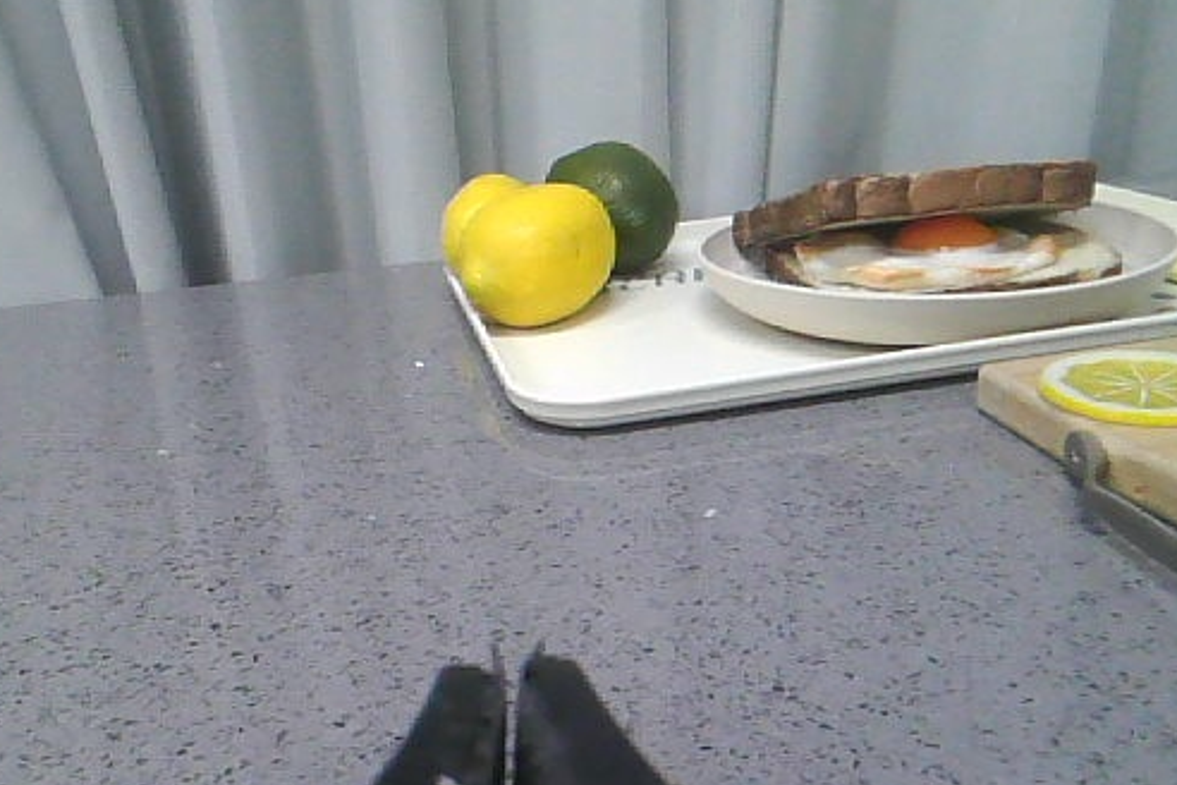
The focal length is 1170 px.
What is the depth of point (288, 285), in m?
0.677
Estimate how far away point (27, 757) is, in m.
0.272
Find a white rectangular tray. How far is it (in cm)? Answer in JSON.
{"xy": [661, 350], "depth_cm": 49.7}
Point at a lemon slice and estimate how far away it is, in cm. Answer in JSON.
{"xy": [1130, 386], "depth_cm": 36.6}
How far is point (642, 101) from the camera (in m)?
0.697
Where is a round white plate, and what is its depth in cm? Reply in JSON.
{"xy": [843, 314], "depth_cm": 45.4}
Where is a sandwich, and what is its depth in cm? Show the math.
Position in the image: (965, 228)
Edges: (741, 249), (1067, 221)
Apparent span = √((1067 − 741)² + (249 − 221)²) = 327 px
Real span ≈ 14.5 cm
Distance = focal length × real span ÷ apparent span = 1170 × 14.5 ÷ 327 = 51.9 cm
